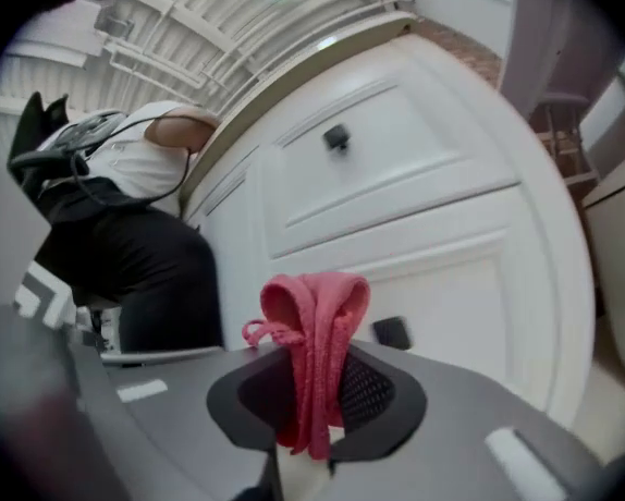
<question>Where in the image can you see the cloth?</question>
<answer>(315,335)</answer>
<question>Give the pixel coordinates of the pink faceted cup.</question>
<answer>Not found</answer>
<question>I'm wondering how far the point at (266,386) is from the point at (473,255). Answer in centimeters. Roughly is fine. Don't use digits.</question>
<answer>Sixteen centimetres</answer>
